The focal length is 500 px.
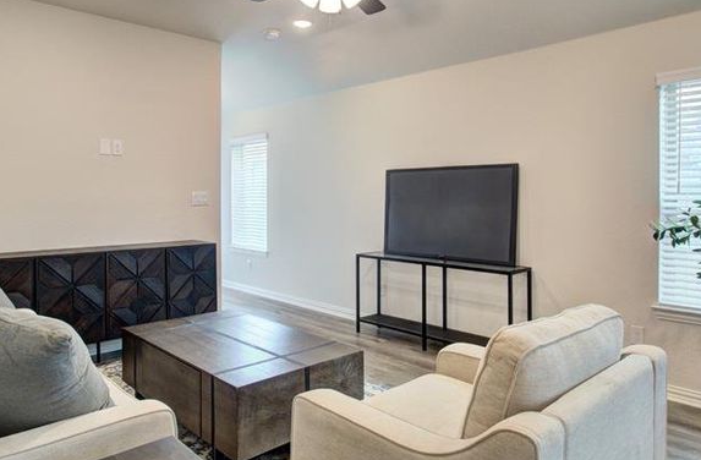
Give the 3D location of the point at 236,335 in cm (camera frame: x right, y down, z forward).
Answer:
(-67, 61, 300)

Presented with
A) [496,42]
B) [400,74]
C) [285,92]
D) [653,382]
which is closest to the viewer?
[653,382]

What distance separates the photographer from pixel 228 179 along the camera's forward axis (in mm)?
7296

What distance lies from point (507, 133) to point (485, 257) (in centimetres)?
104

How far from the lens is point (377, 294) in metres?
5.00

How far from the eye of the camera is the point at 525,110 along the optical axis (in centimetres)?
394

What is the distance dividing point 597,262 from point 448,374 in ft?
6.16

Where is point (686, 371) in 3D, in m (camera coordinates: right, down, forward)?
(2.15, 0.90, 3.20)

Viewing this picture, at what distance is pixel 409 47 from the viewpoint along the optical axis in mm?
4288

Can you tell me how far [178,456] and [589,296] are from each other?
3181mm

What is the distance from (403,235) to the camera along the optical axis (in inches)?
187

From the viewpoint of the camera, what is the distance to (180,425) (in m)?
2.72

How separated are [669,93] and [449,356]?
2.37m

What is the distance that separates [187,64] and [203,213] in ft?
4.44

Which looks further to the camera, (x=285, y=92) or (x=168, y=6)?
(x=285, y=92)

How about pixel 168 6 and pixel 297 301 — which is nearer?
pixel 168 6

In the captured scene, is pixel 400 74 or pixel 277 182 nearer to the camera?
pixel 400 74

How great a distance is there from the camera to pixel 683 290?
3.22 m

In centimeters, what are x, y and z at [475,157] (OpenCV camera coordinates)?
(109, -64, 431)

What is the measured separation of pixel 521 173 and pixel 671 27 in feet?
4.58

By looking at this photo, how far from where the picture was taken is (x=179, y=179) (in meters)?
4.50

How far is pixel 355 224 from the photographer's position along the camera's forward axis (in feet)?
17.5

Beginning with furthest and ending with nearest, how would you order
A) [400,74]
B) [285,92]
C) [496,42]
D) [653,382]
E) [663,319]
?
1. [285,92]
2. [400,74]
3. [496,42]
4. [663,319]
5. [653,382]
